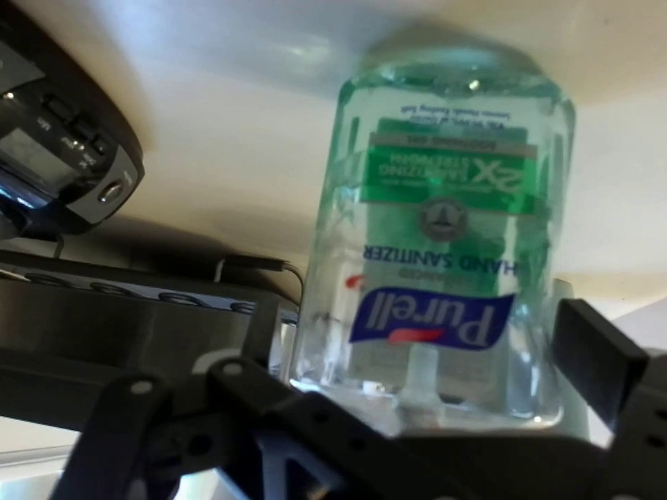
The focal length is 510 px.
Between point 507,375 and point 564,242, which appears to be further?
point 564,242

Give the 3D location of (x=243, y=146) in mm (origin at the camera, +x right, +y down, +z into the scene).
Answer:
(-42, -48, 237)

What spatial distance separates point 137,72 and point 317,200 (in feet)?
0.397

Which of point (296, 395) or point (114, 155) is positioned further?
point (114, 155)

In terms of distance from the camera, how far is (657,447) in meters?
0.083

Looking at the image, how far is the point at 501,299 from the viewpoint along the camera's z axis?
0.135 metres

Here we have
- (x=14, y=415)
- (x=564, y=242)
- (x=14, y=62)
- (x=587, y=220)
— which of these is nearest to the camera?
(x=14, y=62)

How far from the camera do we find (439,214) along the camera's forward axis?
0.139 meters

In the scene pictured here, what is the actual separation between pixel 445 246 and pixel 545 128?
0.045 metres

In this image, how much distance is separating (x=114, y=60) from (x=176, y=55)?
27mm

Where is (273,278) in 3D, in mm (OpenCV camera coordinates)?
(-53, 25, 448)

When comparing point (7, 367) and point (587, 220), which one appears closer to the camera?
point (587, 220)

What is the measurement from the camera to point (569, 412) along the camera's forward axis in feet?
1.064

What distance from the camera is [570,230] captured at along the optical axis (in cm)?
26.6

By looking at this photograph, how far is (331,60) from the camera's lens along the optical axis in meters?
0.166

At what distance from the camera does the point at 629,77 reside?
0.151 metres

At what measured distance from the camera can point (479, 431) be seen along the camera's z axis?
0.320 ft

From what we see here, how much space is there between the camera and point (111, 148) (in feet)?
0.693

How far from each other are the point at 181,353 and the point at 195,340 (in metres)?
0.014

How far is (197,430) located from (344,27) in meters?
0.118

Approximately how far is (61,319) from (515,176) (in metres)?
0.368

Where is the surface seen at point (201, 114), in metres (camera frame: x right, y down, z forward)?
(-0.056, -0.058, 0.215)

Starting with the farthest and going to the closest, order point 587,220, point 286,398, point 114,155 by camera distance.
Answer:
point 587,220 → point 114,155 → point 286,398
